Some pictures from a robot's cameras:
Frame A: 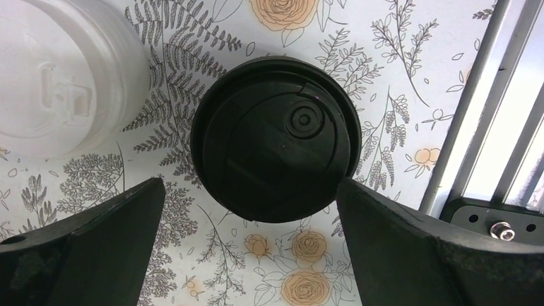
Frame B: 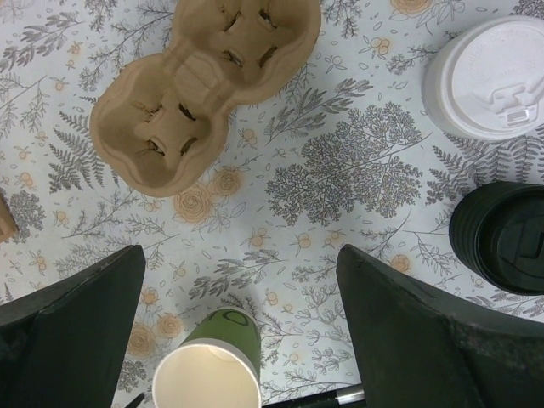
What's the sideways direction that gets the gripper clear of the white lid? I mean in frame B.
left
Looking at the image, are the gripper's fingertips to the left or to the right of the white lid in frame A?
right
